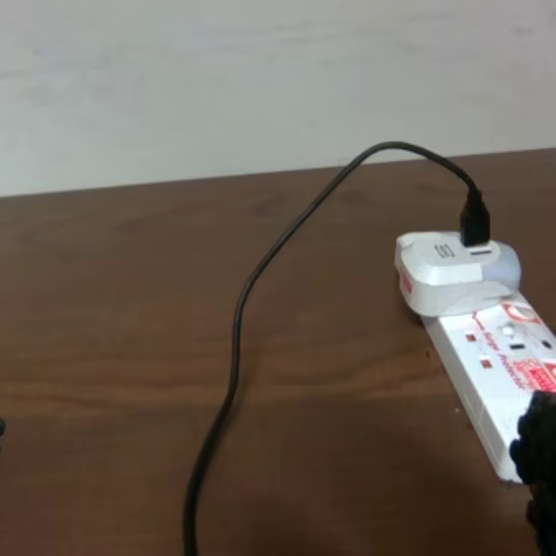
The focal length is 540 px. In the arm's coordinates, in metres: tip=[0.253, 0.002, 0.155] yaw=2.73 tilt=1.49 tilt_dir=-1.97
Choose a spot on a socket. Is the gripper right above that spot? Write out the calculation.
Socket: at (520, 359)
Going straight down, the gripper lands: below the image
Error right in the image ~ 0.143 m
Error up in the image ~ 0.166 m
Image right, in the arm's axes = (cos(yaw), sin(yaw)) = (cos(2.73), sin(2.73)) = (-0.916, 0.400)
Image up, in the arm's axes = (-sin(yaw), cos(yaw)) = (-0.400, -0.916)
Move = error right * image right + error up * image up = 0.143 * (-0.916, 0.400) + 0.166 * (-0.400, -0.916) = (-0.197, -0.095) m
New position = tip + move = (0.253, 0.002) + (-0.197, -0.095) = (0.056, -0.093) m
Length of the move = sqrt((-0.197)**2 + (-0.095)**2) = 0.219 m
Lined up (within 0.02 m)? 0.219 >= 0.02, so no
